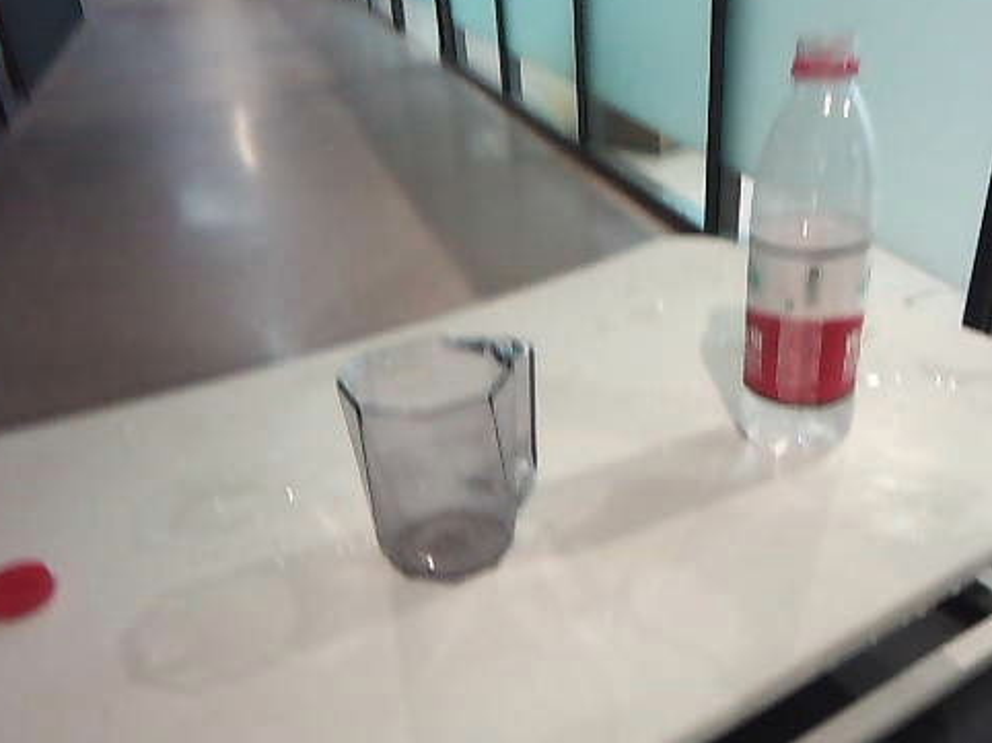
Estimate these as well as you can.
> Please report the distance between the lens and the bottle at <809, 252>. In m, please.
The bottle at <809, 252> is at a depth of 0.479 metres.
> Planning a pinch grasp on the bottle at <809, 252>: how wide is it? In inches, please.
The width of the bottle at <809, 252> is 2.4 inches.
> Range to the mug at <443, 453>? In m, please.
The camera sees the mug at <443, 453> at a depth of 0.415 metres.
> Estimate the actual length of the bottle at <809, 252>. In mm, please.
The longest measurement of the bottle at <809, 252> is around 226 millimetres.
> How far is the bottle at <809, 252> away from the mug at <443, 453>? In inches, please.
Between the bottle at <809, 252> and the mug at <443, 453>, the distance is 8.5 inches.
